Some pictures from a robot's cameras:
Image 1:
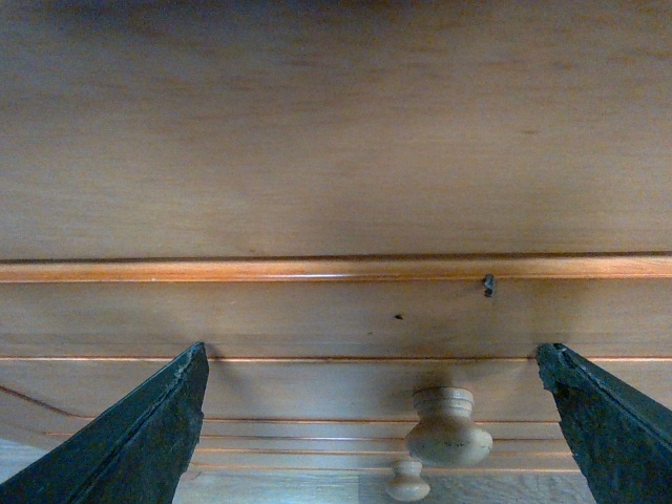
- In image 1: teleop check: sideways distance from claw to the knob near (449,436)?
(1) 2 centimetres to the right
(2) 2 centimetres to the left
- (1) 2 centimetres to the right
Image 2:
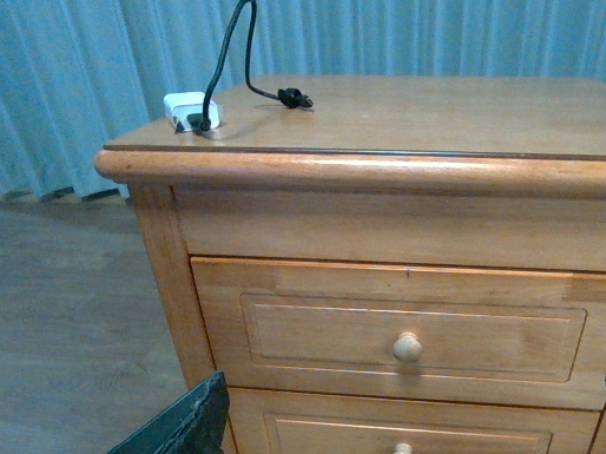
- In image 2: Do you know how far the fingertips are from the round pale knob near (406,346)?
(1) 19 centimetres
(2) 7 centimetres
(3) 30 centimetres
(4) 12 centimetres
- (3) 30 centimetres
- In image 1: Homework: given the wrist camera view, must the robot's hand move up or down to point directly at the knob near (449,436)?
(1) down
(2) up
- (1) down
